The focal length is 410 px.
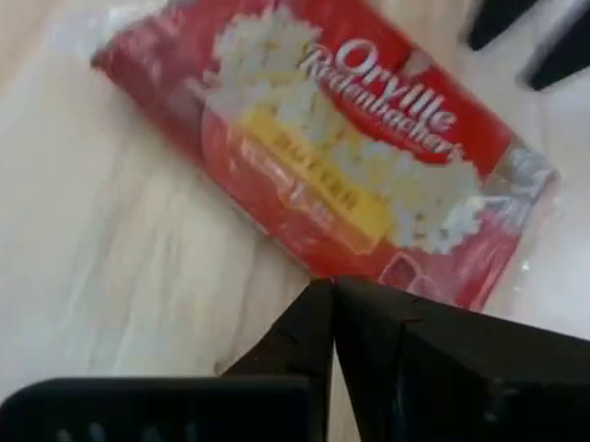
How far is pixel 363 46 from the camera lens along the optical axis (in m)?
0.15

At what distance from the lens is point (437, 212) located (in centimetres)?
13.6

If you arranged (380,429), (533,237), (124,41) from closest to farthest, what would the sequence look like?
1. (380,429)
2. (124,41)
3. (533,237)

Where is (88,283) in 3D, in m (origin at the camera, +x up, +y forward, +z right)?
(-0.019, 0.122, -0.061)

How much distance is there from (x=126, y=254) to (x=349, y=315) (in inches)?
3.06

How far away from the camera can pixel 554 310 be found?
0.16 metres

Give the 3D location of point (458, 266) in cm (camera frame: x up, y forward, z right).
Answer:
(-1.5, 13.1, 5.2)

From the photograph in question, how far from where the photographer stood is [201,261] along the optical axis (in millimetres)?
132

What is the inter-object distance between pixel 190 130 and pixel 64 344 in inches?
2.80

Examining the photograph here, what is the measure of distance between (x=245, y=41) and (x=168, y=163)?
1.92 inches

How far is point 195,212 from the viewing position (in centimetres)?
13.8

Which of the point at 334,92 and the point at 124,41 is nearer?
the point at 124,41

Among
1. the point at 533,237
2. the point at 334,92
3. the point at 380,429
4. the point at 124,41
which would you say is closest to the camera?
the point at 380,429

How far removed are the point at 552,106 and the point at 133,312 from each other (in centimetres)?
21.1

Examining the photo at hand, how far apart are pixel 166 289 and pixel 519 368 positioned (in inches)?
4.08

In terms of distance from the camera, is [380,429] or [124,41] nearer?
[380,429]

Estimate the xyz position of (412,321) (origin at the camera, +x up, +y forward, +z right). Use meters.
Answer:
(-0.016, 0.065, 0.019)

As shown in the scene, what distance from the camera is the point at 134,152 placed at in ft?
0.47

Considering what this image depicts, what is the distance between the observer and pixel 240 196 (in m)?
0.13

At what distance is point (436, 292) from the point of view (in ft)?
0.42

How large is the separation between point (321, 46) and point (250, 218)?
6.7 cm

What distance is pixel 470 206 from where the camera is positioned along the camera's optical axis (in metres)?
0.14

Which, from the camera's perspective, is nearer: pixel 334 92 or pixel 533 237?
pixel 334 92
